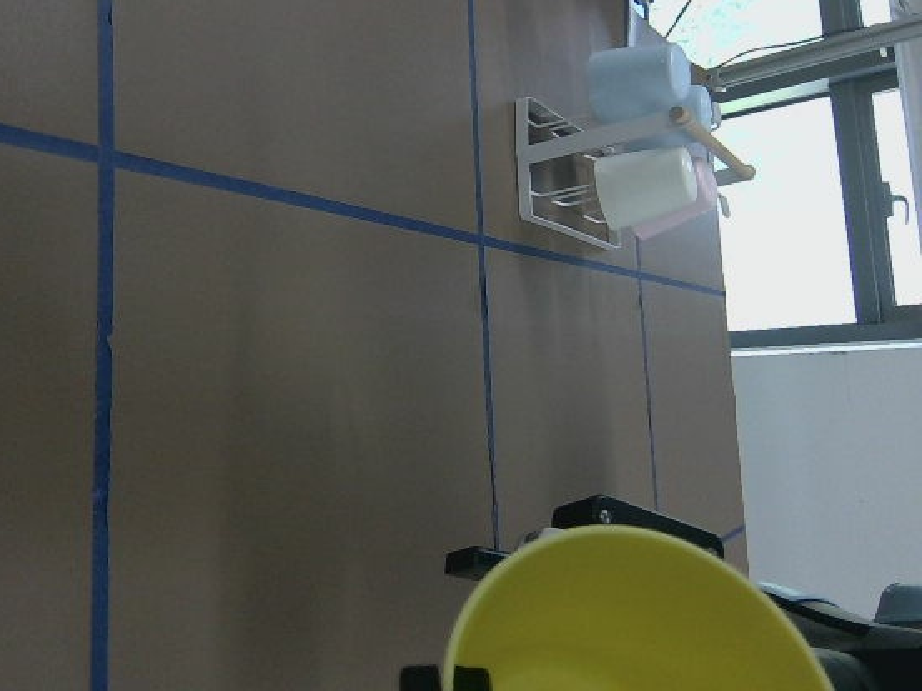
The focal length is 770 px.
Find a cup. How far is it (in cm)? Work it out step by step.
Position in the image: (643, 183)
Endpoints: (599, 195), (695, 176)
Span in pixels = √((695 - 599)² + (195 - 176)²) = 98 px
Physical span ≈ 8.9 cm
Depth = focal length × physical span / span in pixels = 770 × 8.9 / 98 = 69.9 cm
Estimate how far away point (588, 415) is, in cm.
88.2
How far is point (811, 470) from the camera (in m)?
2.222
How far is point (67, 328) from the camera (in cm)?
40.5
